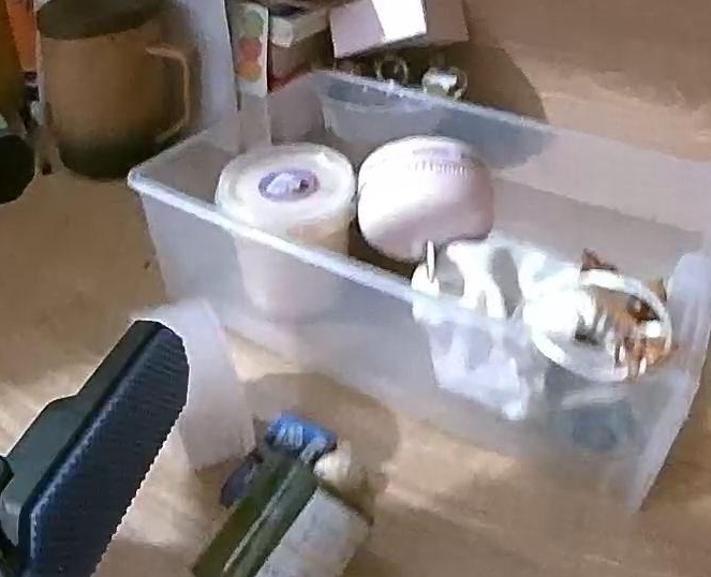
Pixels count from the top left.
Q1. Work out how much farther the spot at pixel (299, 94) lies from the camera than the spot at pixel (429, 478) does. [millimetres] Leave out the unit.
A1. 128

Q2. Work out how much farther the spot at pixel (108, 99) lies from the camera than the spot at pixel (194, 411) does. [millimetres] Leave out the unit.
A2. 168

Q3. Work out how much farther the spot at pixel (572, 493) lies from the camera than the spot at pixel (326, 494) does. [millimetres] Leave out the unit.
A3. 49

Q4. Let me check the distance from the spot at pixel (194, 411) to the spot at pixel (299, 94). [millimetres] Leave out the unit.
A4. 227

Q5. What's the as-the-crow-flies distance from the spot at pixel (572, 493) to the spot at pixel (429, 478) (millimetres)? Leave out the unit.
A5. 57

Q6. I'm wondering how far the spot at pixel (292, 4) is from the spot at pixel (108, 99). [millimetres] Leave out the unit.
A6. 135

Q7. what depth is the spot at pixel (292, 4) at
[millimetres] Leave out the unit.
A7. 393

